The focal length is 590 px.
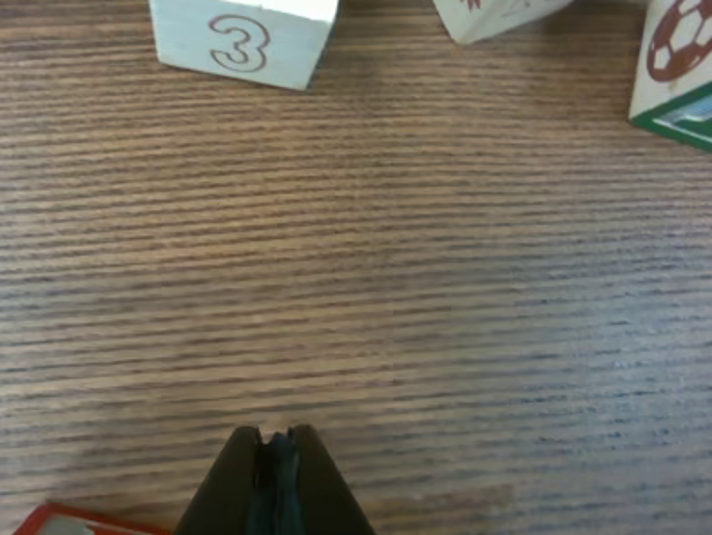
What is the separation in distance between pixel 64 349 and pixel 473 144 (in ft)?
0.305

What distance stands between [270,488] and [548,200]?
0.085 meters

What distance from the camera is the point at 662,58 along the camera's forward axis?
131 millimetres

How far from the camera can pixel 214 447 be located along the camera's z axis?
0.359ft

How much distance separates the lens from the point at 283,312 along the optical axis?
0.115m

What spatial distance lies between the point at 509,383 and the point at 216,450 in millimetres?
61

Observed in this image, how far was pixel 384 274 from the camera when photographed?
121mm

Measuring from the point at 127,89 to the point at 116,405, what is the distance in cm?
6.2

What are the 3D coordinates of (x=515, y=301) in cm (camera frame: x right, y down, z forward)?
(3.3, 0.7, 12.8)

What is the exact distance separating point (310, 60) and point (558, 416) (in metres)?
0.087

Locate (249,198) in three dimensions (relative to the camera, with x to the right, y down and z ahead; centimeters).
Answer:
(-2.2, -1.4, 11.6)

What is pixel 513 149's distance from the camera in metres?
0.131

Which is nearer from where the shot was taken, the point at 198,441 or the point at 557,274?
the point at 198,441

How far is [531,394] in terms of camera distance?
127 millimetres

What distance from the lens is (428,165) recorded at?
0.126m

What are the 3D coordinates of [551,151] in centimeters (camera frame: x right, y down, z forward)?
(4.2, -2.5, 13.4)

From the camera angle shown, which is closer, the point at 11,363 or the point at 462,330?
the point at 11,363

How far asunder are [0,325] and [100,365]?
0.020m

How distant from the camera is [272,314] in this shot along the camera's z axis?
0.115m

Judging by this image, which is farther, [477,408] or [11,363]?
[477,408]

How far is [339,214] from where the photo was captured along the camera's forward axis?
12.0cm
